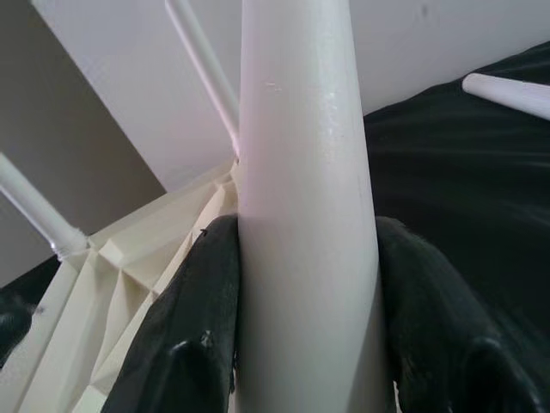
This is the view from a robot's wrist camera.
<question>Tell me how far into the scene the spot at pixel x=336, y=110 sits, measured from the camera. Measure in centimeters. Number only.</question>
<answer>8.1</answer>
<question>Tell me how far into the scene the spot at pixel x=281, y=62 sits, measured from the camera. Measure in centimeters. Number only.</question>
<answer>8.3</answer>
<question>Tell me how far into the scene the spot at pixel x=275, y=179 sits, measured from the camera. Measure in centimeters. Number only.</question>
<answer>7.8</answer>
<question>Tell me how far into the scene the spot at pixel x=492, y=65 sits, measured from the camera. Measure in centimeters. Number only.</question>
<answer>50.4</answer>
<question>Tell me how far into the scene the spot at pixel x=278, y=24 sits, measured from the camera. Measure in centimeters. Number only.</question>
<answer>8.5</answer>
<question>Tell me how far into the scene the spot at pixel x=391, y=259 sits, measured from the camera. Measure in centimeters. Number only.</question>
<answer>7.5</answer>
